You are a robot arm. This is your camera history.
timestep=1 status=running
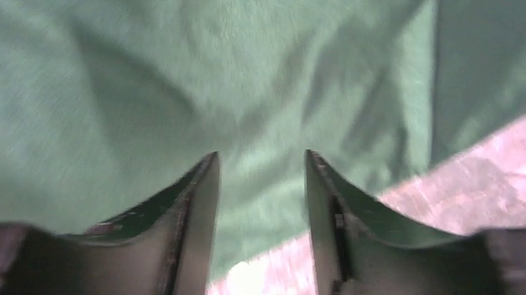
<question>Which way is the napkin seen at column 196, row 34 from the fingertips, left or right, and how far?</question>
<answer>2.7 centimeters left</answer>
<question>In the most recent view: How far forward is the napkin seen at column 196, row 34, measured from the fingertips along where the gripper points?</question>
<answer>4.2 centimeters</answer>
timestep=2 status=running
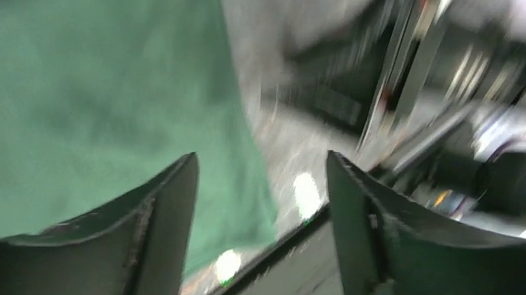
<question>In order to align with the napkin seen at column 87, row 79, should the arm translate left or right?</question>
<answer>left</answer>
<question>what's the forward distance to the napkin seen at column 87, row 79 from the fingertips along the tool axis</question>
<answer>8.1 centimeters</answer>
